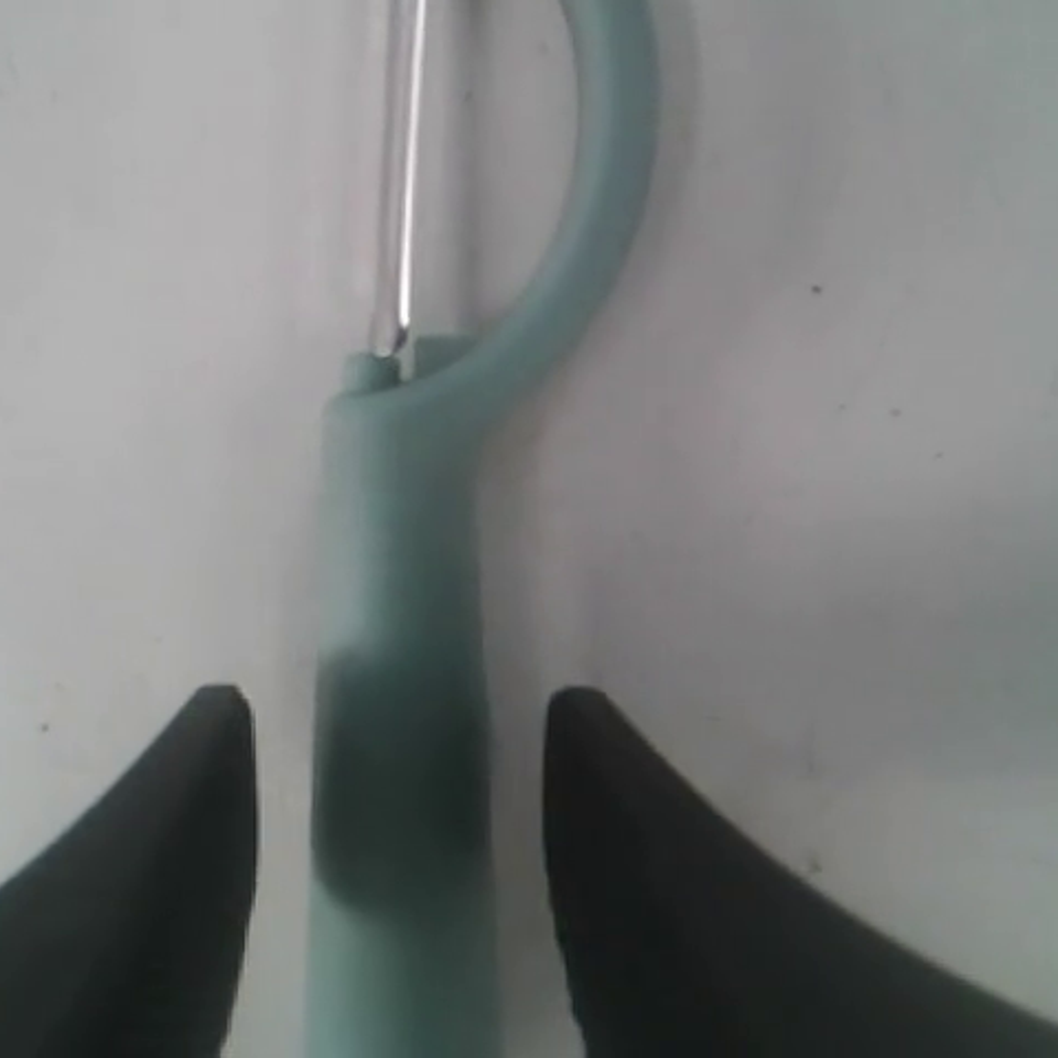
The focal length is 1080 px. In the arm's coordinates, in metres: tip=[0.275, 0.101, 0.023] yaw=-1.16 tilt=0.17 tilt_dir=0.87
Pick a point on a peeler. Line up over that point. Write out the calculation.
Peeler: at (402, 505)
Where the gripper would land: (387, 770)
Error right in the picture ~ 0.001 m
Error up in the picture ~ 0.029 m
Picture right, in the arm's axes = (cos(yaw), sin(yaw)) = (cos(-1.16), sin(-1.16)) = (0.399, -0.917)
Picture up, in the arm's axes = (-sin(yaw), cos(yaw)) = (0.917, 0.399)
Move = error right * picture right + error up * picture up = 0.001 * (0.399, -0.917) + 0.029 * (0.917, 0.399) = (0.027, 0.011) m
Target = tip + move = (0.275, 0.101) + (0.027, 0.011) = (0.302, 0.112) m
Distance to move = sqrt(0.027**2 + 0.011**2) = 0.029 m
Lined up to begin with (within 0.02 m)? 0.029 >= 0.02, so no
